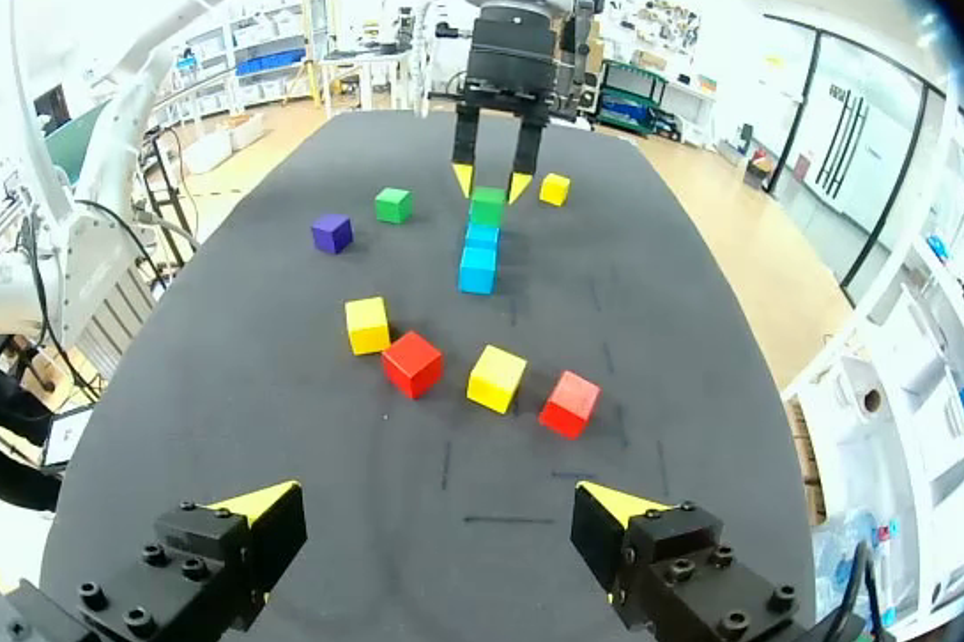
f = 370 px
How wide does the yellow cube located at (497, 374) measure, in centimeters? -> approximately 3.0 centimeters
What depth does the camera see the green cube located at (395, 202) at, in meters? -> approximately 0.382 meters
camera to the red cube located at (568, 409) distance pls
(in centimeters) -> approximately 23.3 centimeters
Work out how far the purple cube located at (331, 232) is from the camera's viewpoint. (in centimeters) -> approximately 34.4 centimeters
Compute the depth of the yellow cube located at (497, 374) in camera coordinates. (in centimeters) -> approximately 24.7 centimeters
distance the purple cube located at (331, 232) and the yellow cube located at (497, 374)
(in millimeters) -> approximately 223 millimeters
